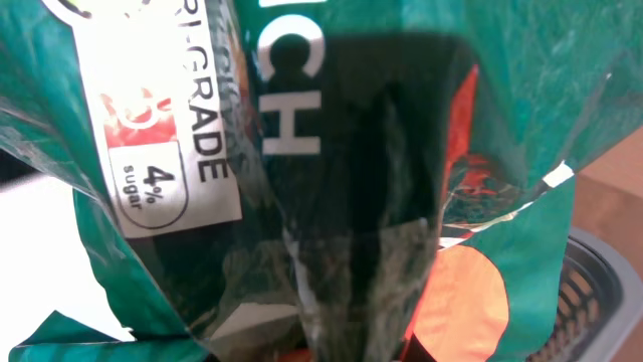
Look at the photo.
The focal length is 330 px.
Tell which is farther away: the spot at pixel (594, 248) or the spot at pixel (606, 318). the spot at pixel (594, 248)
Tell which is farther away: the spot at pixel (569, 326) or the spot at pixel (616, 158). the spot at pixel (616, 158)
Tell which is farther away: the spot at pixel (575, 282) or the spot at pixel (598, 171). the spot at pixel (598, 171)
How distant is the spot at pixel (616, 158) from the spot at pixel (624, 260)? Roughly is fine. 59 cm
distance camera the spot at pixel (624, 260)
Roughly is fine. 33 cm
